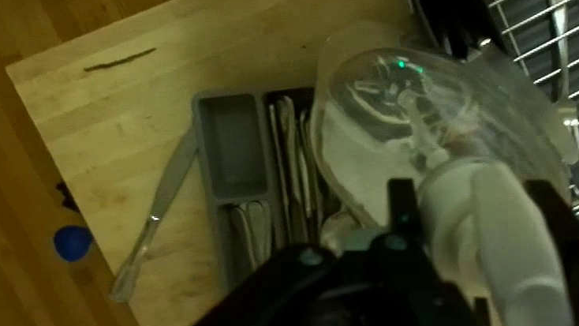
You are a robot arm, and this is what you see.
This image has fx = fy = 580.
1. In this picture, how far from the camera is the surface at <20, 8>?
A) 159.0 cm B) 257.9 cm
A) 159.0 cm
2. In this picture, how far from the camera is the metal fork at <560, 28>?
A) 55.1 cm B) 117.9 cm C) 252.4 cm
A) 55.1 cm
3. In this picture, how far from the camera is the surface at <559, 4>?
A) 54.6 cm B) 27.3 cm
A) 54.6 cm
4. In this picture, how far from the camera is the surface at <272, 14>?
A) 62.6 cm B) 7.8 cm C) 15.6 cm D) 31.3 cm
A) 62.6 cm
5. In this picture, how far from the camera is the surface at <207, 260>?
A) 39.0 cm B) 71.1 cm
B) 71.1 cm
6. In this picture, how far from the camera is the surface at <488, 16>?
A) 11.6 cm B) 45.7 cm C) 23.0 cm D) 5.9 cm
B) 45.7 cm
